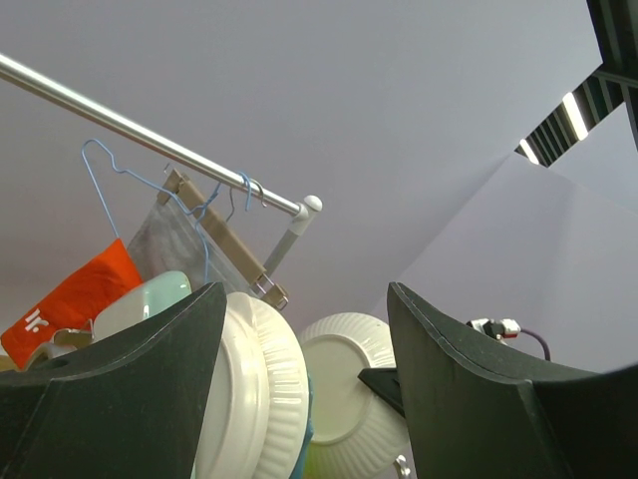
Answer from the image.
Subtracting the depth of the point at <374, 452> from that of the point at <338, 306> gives 69cm.
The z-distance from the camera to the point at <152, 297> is 34cm.
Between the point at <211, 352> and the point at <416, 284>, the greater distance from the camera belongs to the point at <416, 284>.
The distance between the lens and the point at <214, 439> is 28cm.
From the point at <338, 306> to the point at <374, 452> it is 69cm.
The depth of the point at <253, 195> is 52cm.
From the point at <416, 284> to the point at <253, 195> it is 69cm.
